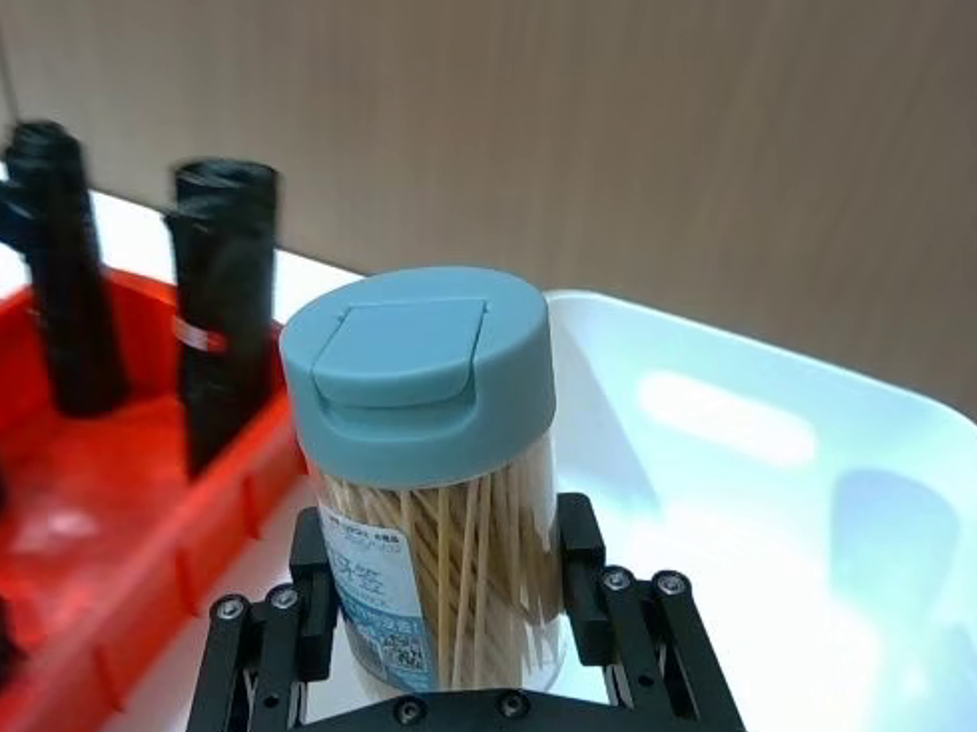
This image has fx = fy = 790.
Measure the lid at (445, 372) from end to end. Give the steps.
Real size ≈ 4.1 cm
Edge pixels: (291, 401), (548, 354)
Size in pixels = √((548 - 291)² + (401 - 354)²) = 261 px
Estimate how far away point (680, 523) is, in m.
0.390
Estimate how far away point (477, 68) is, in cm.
45.9
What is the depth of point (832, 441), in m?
0.342
